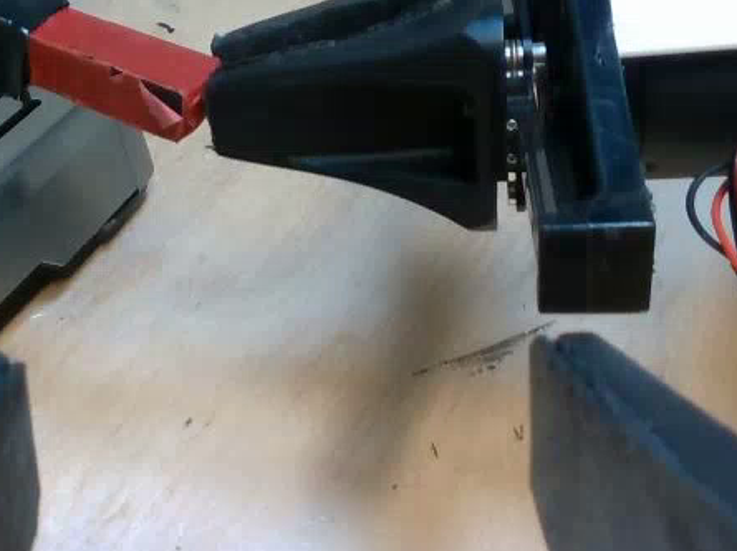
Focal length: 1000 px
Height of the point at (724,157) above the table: 14.5 cm.
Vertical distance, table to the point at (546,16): 17.2 cm.
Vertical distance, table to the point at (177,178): 0.0 cm.
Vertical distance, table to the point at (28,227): 4.1 cm.
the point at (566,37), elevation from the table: 17.6 cm.
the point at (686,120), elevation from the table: 15.5 cm.
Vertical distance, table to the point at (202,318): 0.0 cm.
